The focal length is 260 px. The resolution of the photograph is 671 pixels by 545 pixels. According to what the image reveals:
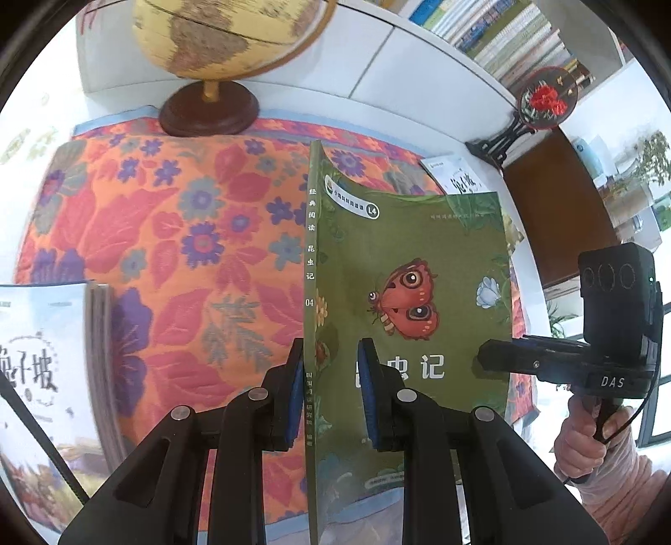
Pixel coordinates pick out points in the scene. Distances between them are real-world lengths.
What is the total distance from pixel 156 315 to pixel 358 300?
16.2cm

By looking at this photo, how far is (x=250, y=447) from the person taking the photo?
0.180 ft

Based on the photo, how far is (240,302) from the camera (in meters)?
0.207

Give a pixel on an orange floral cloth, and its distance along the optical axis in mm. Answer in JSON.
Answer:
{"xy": [167, 234], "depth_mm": 195}

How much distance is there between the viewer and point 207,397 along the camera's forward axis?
0.171 metres

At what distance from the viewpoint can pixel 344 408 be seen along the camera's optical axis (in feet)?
0.400

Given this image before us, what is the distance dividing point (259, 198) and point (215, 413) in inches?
8.52

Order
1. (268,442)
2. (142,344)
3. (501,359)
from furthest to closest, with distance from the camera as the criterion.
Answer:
(142,344), (501,359), (268,442)

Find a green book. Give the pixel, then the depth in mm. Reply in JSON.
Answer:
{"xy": [420, 268], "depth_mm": 164}

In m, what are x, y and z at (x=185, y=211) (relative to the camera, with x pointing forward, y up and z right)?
(0.207, 0.064, -0.138)

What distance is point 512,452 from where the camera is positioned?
0.150 ft

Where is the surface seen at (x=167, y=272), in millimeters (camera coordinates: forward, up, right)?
(187, 5, -140)

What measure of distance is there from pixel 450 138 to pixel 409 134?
6.24 inches

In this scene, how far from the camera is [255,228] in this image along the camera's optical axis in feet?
0.763

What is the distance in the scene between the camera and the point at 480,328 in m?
0.149

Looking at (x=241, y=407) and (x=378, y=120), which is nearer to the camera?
(x=241, y=407)

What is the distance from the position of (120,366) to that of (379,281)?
0.213 m

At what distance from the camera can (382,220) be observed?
0.534 feet

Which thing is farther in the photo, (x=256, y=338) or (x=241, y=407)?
(x=256, y=338)
